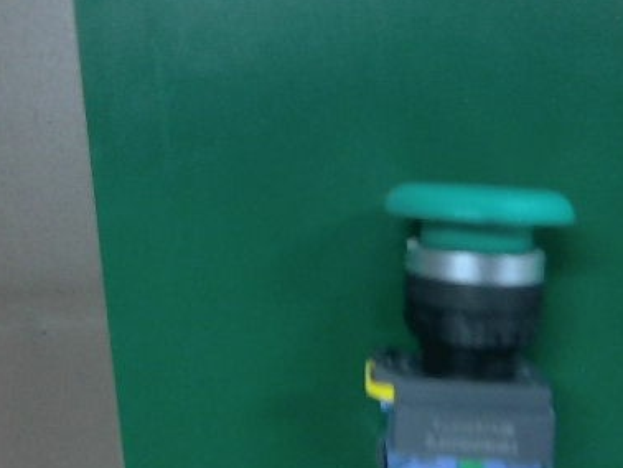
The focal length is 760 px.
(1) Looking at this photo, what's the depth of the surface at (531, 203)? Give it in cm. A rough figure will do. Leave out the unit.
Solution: 16
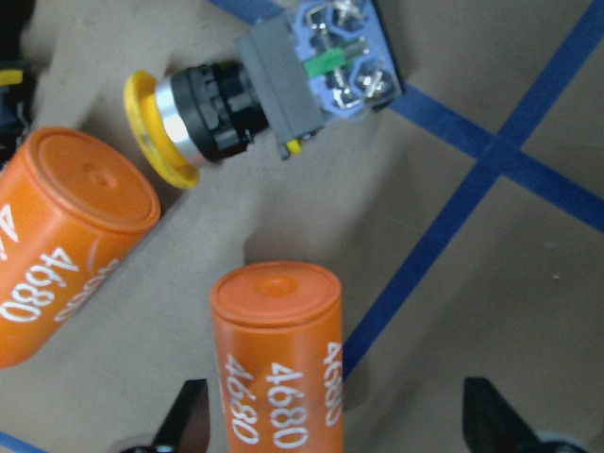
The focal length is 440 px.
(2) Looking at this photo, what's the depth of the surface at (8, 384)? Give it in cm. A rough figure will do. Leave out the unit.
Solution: 20
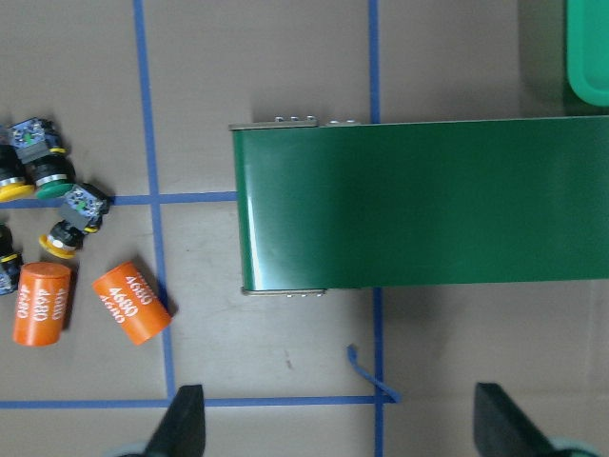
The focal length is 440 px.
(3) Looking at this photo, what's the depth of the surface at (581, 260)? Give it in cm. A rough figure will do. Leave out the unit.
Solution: 41
